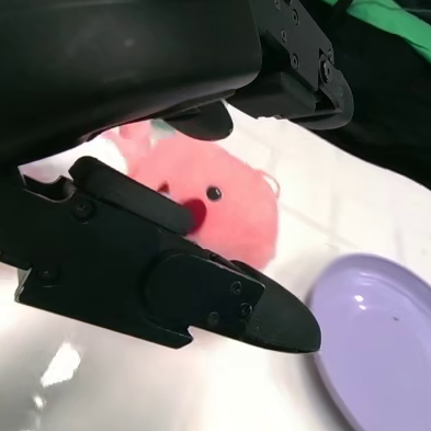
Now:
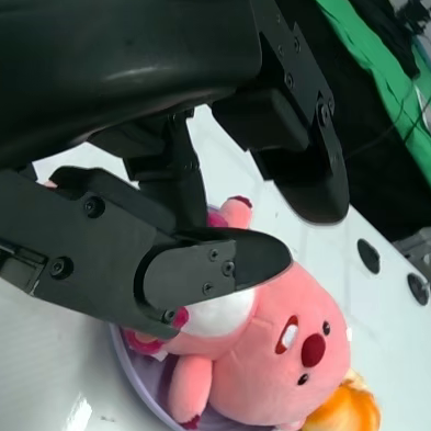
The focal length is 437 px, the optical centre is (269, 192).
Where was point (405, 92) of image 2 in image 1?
out of view
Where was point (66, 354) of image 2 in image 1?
[288, 406]
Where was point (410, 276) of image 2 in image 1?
out of view
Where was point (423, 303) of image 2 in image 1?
out of view
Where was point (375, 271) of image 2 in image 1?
out of view
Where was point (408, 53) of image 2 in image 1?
out of view
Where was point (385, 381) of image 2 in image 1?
out of view
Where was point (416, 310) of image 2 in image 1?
out of view
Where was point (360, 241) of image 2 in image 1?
out of view
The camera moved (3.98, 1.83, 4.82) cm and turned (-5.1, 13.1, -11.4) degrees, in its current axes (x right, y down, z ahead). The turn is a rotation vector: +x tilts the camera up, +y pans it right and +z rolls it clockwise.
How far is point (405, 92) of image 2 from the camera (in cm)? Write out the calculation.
In image 1: out of view, so can't triangulate
Estimated depth ≈ 98.7 cm
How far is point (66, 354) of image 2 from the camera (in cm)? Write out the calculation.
In image 1: (288, 406)
Lens distortion: small
Corrected for the turn = (288, 406) rotated by (5.1, -13.1, 11.4) degrees = (150, 354)
Disparity in x = 150 - 66 = 84 px
Pixels from centre = 150 - 269 = -119 px
Depth = (focal length * move right - pixels from centre * move ahead) / disparity = (437 * 3.98 - (-119) * 4.82) / 84 = (1739.26 - (-573.58)) / 84 = 2312.84 / 84 = 27.5 cm
